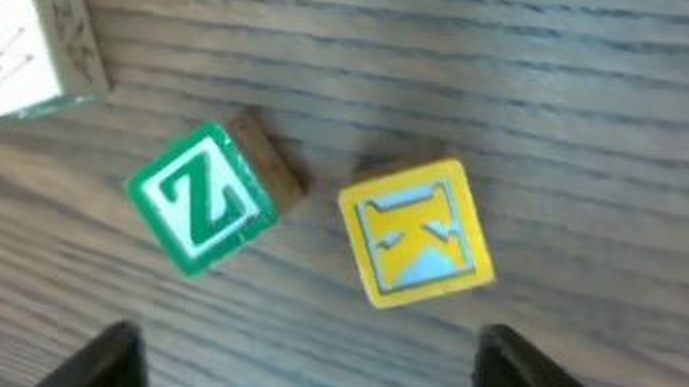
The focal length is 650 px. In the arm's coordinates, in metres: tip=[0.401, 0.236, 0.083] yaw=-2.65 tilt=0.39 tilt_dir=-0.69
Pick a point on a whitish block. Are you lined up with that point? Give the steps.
Whitish block: at (18, 52)
Going straight down, the gripper lands at: (345, 253)
Offset right in the picture: about -0.084 m
Offset up in the picture: about 0.046 m
Picture right, in the arm's axes = (cos(yaw), sin(yaw)) = (cos(-2.65), sin(-2.65)) = (-0.882, -0.472)
Picture up, in the arm's axes = (-sin(yaw), cos(yaw)) = (0.472, -0.882)
Move = offset right * picture right + offset up * picture up = -0.084 * (-0.882, -0.472) + 0.046 * (0.472, -0.882) = (0.096, -0.001) m
Target = tip + move = (0.401, 0.236) + (0.096, -0.001) = (0.497, 0.235) m
Length of the move = sqrt(0.096^2 + (-0.001)^2) = 0.096 m
Lined up (within 0.02 m)? 0.096 >= 0.02, so no
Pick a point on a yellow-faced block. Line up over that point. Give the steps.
Yellow-faced block: at (417, 232)
Going straight down, the gripper lands at: (345, 253)
Offset right in the picture: about 0.017 m
Offset up in the picture: about 0.006 m
Picture right, in the arm's axes = (cos(yaw), sin(yaw)) = (cos(-2.65), sin(-2.65)) = (-0.882, -0.472)
Picture up, in the arm's axes = (-sin(yaw), cos(yaw)) = (0.472, -0.882)
Move = offset right * picture right + offset up * picture up = 0.017 * (-0.882, -0.472) + 0.006 * (0.472, -0.882) = (-0.012, -0.013) m
Target = tip + move = (0.401, 0.236) + (-0.012, -0.013) = (0.389, 0.223) m
Length of the move = sqrt((-0.012)^2 + (-0.013)^2) = 0.018 m
Lined up already (within 0.02 m)? 0.018 < 0.02, so yes
